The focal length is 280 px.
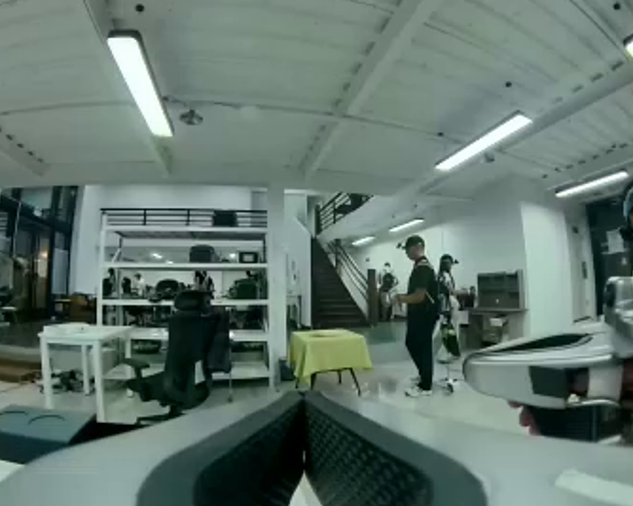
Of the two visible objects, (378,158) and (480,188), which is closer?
(378,158)

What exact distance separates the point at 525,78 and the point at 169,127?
3.167 meters

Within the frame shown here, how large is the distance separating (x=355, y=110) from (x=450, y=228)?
12.794 ft

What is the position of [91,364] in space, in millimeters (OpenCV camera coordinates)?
(-2601, 1302, 2658)

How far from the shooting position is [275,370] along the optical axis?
3.269 metres

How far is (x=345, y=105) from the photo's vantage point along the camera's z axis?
7.941 ft

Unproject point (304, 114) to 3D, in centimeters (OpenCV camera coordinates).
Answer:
(-11.4, -135.1, 262.7)

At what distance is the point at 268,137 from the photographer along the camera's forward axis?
10.345ft

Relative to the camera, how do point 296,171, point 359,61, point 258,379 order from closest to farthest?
1. point 359,61
2. point 258,379
3. point 296,171

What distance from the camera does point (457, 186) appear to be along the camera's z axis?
4.735 metres

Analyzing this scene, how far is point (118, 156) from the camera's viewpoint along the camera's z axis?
319.1 cm

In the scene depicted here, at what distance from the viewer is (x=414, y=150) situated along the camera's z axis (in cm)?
352.0

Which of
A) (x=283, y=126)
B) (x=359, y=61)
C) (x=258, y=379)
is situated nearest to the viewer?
(x=359, y=61)

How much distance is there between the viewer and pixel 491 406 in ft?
7.658

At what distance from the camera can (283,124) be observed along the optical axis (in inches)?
114.34

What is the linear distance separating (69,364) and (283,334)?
9.224 ft

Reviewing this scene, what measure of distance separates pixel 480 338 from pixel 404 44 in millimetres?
4714

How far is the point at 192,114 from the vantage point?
2023 mm

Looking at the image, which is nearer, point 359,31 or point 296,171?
point 359,31

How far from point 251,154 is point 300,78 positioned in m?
1.521

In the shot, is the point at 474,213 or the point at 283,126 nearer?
the point at 283,126

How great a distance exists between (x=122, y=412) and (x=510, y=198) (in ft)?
19.412

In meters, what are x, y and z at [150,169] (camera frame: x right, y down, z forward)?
(-2.276, -1.161, 3.518)
